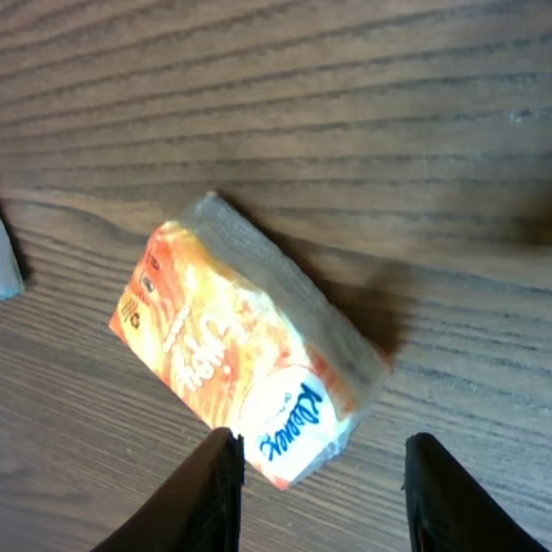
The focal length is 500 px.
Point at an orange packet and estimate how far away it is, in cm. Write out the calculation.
Location: (226, 319)
Edge pixels: (149, 243), (345, 439)
Size in pixels = √((345 - 149)² + (439 - 243)²) = 277 px
Actual size ≈ 7.3 cm
Distance = focal length · actual size / size in pixels = 500 · 7.3 / 277 = 13.2 cm
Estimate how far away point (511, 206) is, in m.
0.113
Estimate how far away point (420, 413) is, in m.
0.145
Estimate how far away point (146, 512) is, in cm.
6.3
